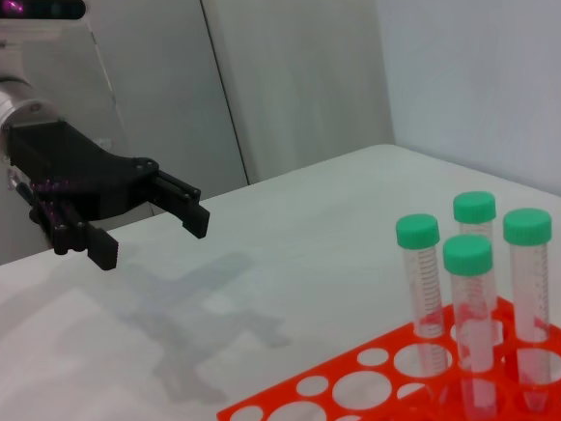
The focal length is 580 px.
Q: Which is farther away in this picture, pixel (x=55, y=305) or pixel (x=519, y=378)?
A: Pixel (x=55, y=305)
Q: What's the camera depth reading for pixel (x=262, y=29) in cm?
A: About 126.1 cm
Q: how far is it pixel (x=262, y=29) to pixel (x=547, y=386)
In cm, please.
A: About 111.2 cm
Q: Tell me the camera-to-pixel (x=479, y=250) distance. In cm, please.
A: About 26.5 cm
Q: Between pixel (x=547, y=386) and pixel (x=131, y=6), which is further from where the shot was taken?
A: Pixel (x=131, y=6)
